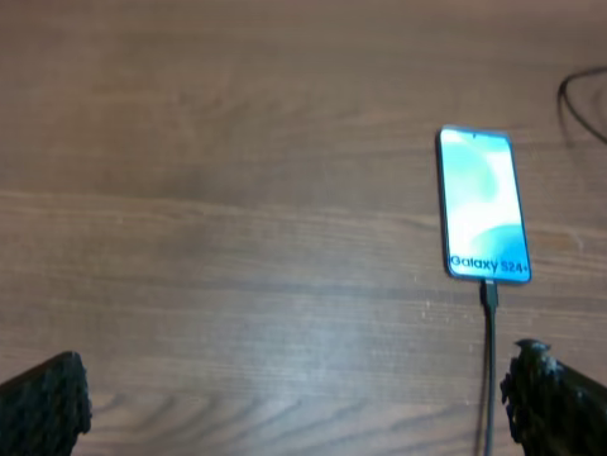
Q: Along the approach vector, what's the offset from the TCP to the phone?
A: 28.9 centimetres
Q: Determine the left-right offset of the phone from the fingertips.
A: Right by 18.2 centimetres
